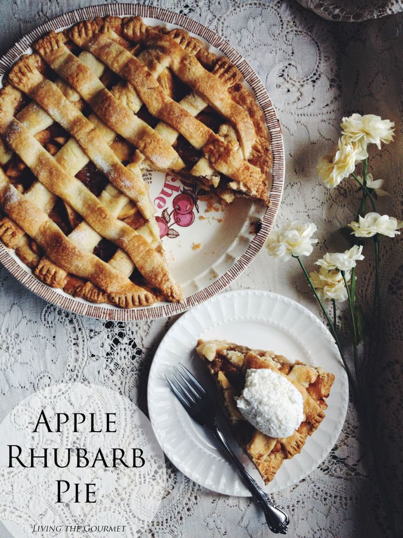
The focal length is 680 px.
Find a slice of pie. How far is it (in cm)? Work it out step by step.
Pixel: (234, 386)
Endpoints: (219, 341), (301, 448)
Span in pixels = √((301 - 219)² + (448 - 341)²) = 135 px
Real span ≈ 11.5 cm
Depth = focal length · real span / span in pixels = 680 · 11.5 / 135 = 57.9 cm
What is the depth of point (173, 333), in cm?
59.3
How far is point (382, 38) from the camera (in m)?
0.619
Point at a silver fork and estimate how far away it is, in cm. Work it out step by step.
Pixel: (209, 421)
Endpoints: (175, 368), (285, 533)
Span in pixels = √((285 - 175)² + (533 - 368)²) = 198 px
Real span ≈ 17.3 cm
Depth = focal length · real span / span in pixels = 680 · 17.3 / 198 = 59.4 cm
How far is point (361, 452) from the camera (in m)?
0.619
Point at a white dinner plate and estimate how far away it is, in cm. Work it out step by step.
Pixel: (253, 333)
Endpoints: (184, 473), (294, 301)
Span in pixels = √((294 - 184)² + (473 - 301)²) = 204 px
Real span ≈ 18.1 cm
Depth = focal length · real span / span in pixels = 680 · 18.1 / 204 = 60.3 cm
